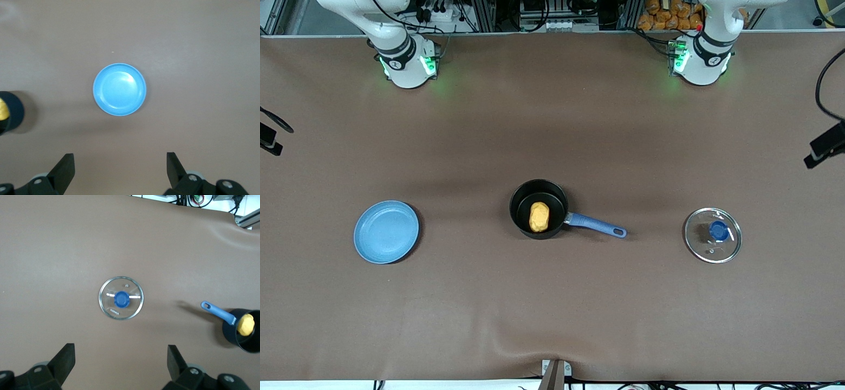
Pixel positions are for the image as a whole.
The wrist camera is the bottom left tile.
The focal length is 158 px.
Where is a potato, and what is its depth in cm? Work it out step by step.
Pixel: (246, 324)
Edges: (242, 335), (250, 314)
Apparent size = √((250 − 242)² + (335 − 314)²) = 22 px
Physical size ≈ 9.2 cm
Distance from the camera = focal length × physical size / apparent size = 158 × 9.2 / 22 = 66.1 cm
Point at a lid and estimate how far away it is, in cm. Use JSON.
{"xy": [120, 298], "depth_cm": 57.2}
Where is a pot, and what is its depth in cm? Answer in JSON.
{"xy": [244, 337], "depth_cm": 67.2}
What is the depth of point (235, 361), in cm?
68.6
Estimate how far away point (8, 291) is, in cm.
57.7
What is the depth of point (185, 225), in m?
0.644
